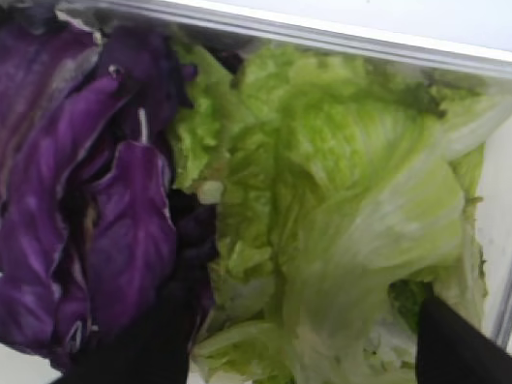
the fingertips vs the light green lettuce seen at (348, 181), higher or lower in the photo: lower
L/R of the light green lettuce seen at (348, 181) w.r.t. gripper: right
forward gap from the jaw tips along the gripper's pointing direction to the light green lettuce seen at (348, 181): 22 mm
